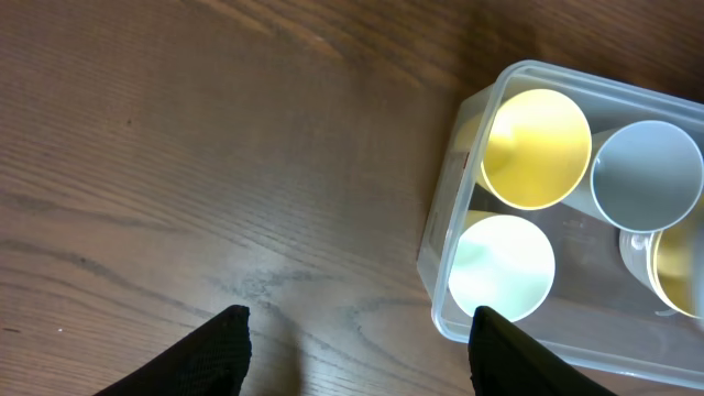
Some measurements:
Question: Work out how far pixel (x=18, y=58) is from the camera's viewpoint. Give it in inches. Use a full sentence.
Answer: Pixel (x=18, y=58) is at a depth of 11.1in.

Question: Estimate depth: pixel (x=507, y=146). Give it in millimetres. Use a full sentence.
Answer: Pixel (x=507, y=146) sits 303mm from the camera.

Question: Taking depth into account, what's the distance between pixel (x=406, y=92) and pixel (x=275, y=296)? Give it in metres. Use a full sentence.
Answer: Measured point to point, pixel (x=406, y=92) and pixel (x=275, y=296) are 0.215m apart.

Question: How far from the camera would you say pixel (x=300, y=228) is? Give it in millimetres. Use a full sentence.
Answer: Pixel (x=300, y=228) sits 319mm from the camera.

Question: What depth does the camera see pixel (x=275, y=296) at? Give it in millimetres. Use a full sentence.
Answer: Relative to the camera, pixel (x=275, y=296) sits at a depth of 326mm.

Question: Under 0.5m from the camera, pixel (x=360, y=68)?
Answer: yes

